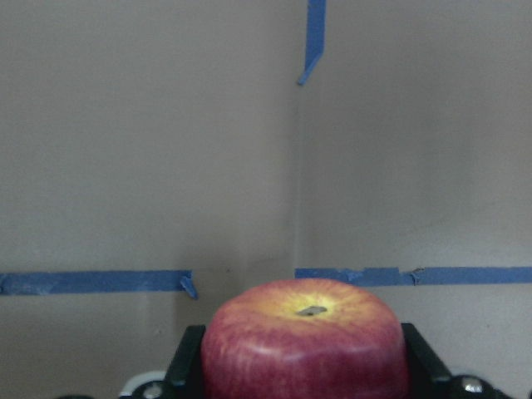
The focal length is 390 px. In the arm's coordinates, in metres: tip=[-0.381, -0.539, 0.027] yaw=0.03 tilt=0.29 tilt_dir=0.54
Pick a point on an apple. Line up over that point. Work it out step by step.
Apple: pixel (302, 338)
Going straight down, the gripper lands at: (298, 339)
Gap right in the image ≈ -0.006 m
Gap up in the image ≈ 0.007 m
Image right, in the arm's axes = (cos(yaw), sin(yaw)) = (cos(0.03), sin(0.03)) = (1.000, 0.030)
Image up, in the arm's axes = (-sin(yaw), cos(yaw)) = (-0.030, 1.000)
Move = gap right × image right + gap up × image up = -0.006 × (1.000, 0.030) + 0.007 × (-0.030, 1.000) = (-0.006, 0.007) m
Goal = tip + move = (-0.381, -0.539) + (-0.006, 0.007) = (-0.387, -0.532) m
Distance to move = √((-0.006)² + 0.007²) = 0.009 m
Lined up already (within 0.02 m)? 0.009 < 0.02, so yes
